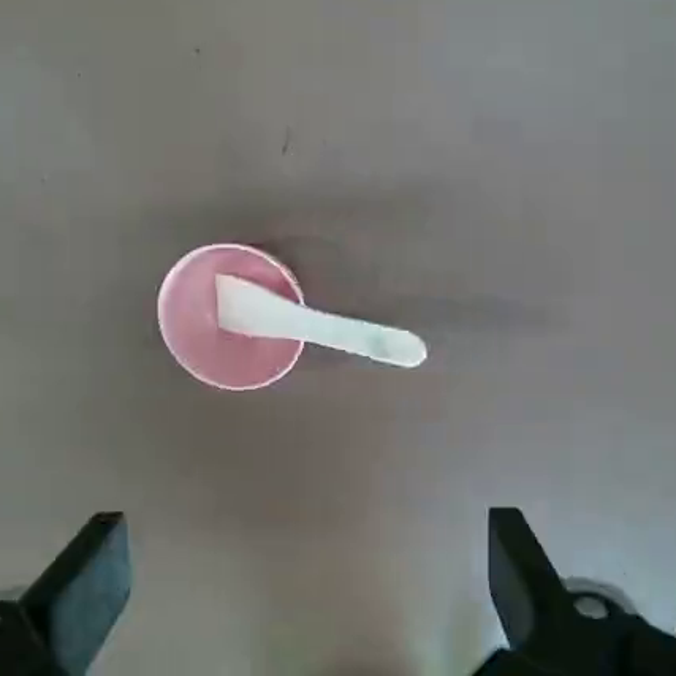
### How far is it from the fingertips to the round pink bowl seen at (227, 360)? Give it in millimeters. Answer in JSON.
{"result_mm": 364}

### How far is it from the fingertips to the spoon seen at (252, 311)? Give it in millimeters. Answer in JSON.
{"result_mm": 353}

